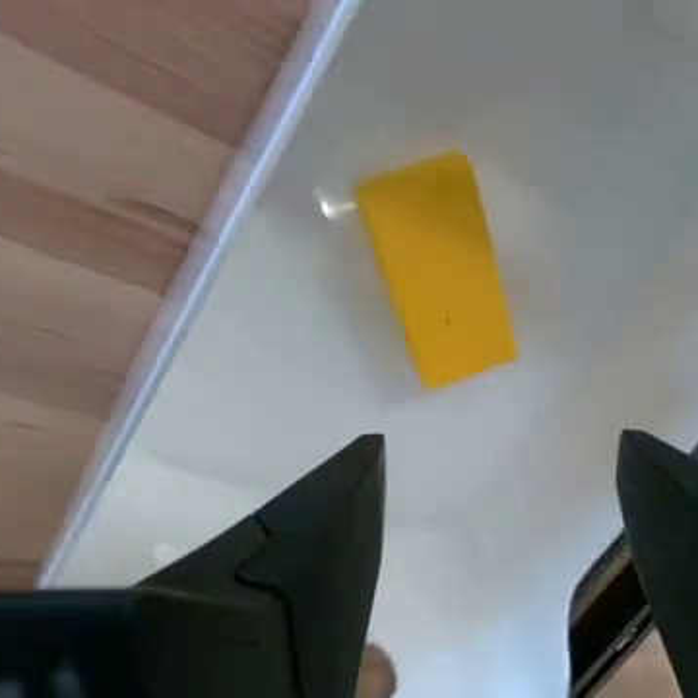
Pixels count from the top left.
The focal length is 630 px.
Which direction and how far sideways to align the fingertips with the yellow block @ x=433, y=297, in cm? left 1.4 cm
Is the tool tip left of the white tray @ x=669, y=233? yes
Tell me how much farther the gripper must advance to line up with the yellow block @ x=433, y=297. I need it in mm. 72 mm
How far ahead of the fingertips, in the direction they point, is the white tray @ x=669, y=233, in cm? 11.0 cm
